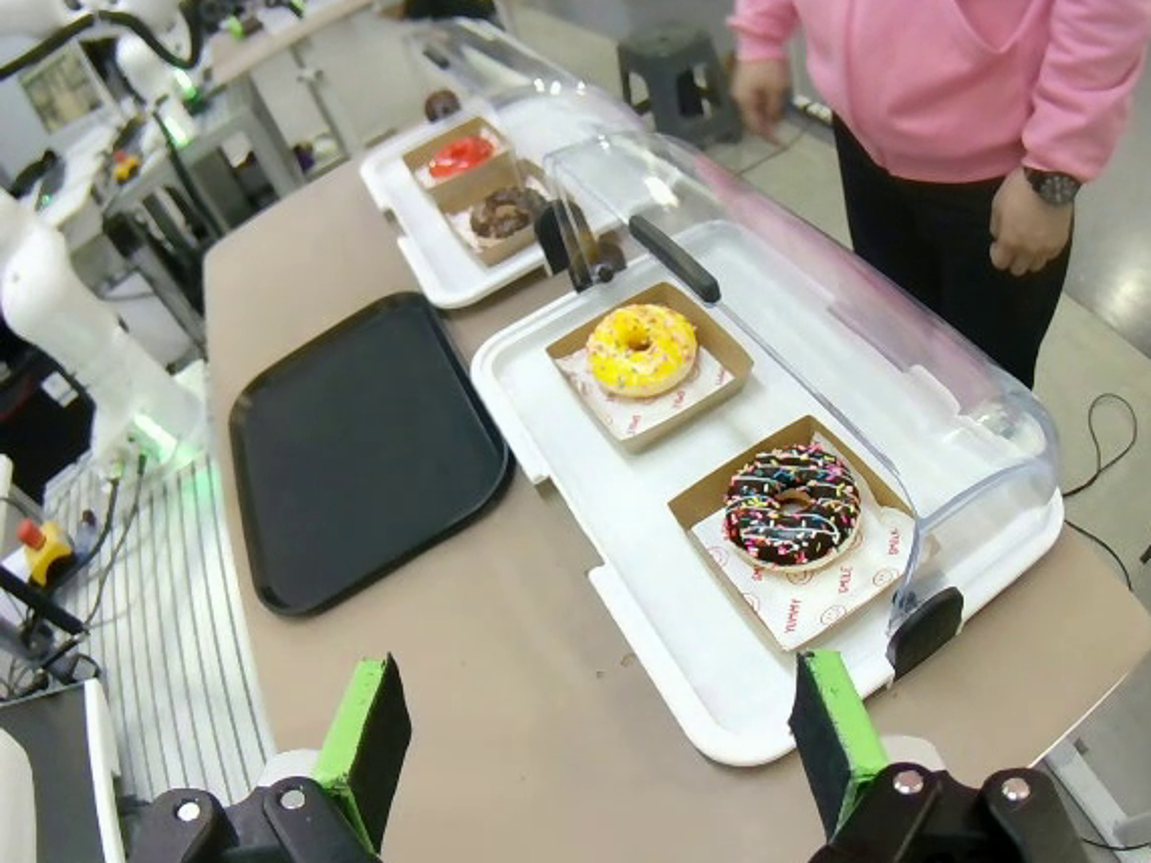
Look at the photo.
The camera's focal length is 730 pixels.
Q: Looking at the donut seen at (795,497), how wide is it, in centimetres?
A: 9.0 centimetres
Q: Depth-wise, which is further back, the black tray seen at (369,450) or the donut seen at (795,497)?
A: The black tray
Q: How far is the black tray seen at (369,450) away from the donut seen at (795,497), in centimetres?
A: 40.6 centimetres
